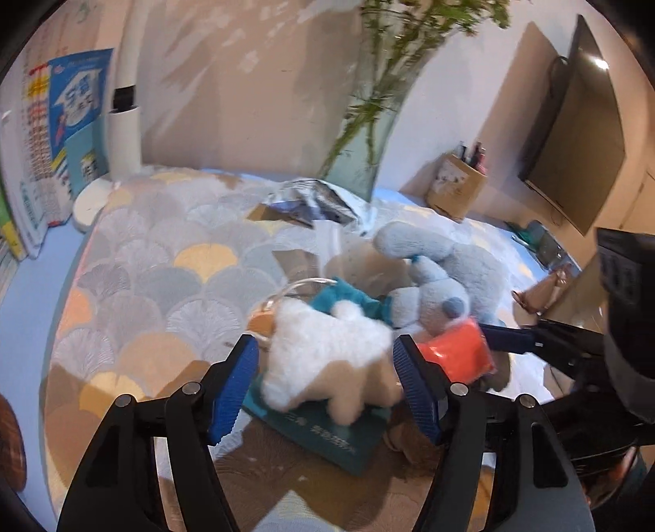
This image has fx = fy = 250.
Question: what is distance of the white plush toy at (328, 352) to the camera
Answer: about 13.9 centimetres

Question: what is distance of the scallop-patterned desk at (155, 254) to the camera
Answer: about 19.1 centimetres

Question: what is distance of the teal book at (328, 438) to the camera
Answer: about 12.5 centimetres

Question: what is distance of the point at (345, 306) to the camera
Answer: about 17.3 centimetres

